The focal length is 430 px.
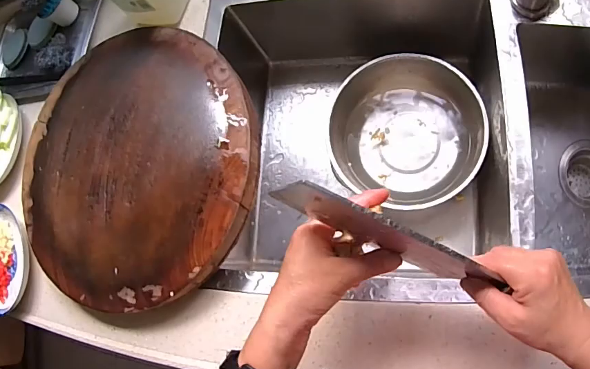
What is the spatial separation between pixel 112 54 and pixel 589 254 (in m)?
0.77

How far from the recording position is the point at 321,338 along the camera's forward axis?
43.9cm

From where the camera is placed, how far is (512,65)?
448 mm

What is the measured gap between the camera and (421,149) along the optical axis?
634mm

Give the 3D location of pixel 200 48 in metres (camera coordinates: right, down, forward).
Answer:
(-0.122, -0.171, 0.509)

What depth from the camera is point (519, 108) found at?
431 millimetres

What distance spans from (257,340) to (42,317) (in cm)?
43.9

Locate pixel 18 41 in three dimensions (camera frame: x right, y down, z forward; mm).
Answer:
(-546, -271, 666)

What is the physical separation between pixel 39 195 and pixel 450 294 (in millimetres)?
560

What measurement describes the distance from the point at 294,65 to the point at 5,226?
580 millimetres

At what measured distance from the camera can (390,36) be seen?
0.69 metres

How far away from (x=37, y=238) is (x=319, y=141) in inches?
18.33

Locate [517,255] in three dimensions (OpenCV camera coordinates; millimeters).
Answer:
(169, 55, 290)

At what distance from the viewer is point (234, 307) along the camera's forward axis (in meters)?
0.47

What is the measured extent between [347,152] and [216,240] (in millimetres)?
273

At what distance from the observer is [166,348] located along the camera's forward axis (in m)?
0.49

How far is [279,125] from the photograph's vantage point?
0.71 m

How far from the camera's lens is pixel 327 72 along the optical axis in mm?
712
